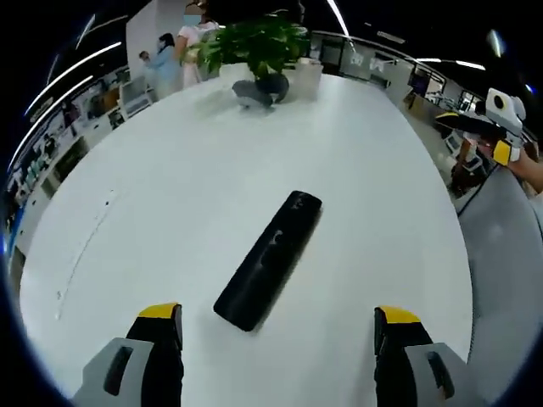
Q: What's the camera's distance to the black remote control? A rough figure will do.
A: ~5 inches
Q: Can the hand, opened 2 inches, get around the black remote control? True or false?
A: true
